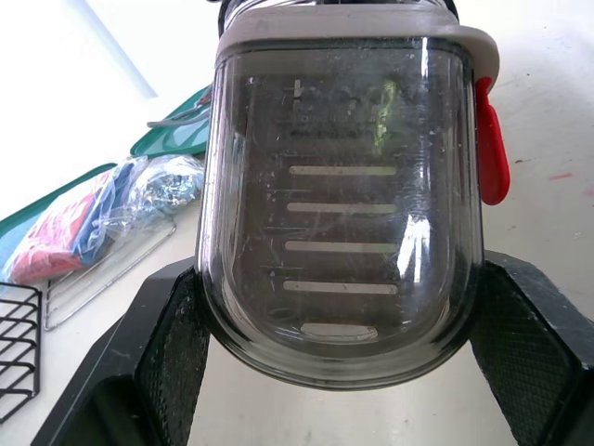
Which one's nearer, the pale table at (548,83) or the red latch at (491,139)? Between the pale table at (548,83) and the red latch at (491,139), the one that comes first in depth is the red latch.
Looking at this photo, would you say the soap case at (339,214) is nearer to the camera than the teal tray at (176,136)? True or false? True
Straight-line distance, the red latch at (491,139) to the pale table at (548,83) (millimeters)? Measured in 3D, the distance from the red latch at (491,139) to the pale table at (548,83) is 246 mm.
